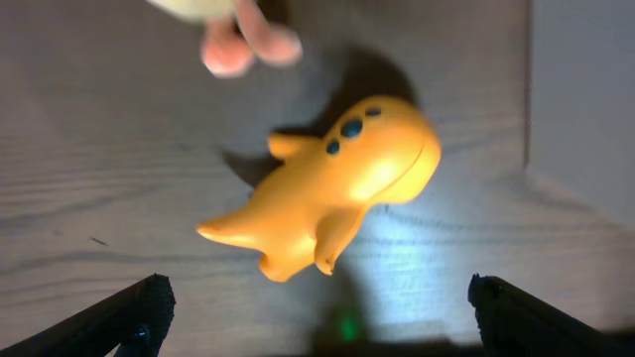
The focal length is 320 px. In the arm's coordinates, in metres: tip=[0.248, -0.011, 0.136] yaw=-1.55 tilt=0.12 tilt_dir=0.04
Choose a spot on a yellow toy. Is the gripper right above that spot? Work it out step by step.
Yellow toy: at (358, 169)
Going straight down, the gripper lands at: (318, 183)
Error right in the image ≈ 0.021 m
Error up in the image ≈ 0.011 m
Image right, in the arm's axes = (cos(yaw), sin(yaw)) = (cos(-1.55), sin(-1.55)) = (0.021, -1.000)
Image up, in the arm's axes = (-sin(yaw), cos(yaw)) = (1.000, 0.021)
Move = error right × image right + error up × image up = 0.021 × (0.021, -1.000) + 0.011 × (1.000, 0.021) = (0.011, -0.021) m
Goal = tip + move = (0.248, -0.011) + (0.011, -0.021) = (0.259, -0.032) m
Distance to move = √(0.011² + (-0.021)²) = 0.024 m
Lined up (within 0.02 m)? 0.024 ≥ 0.02, so no
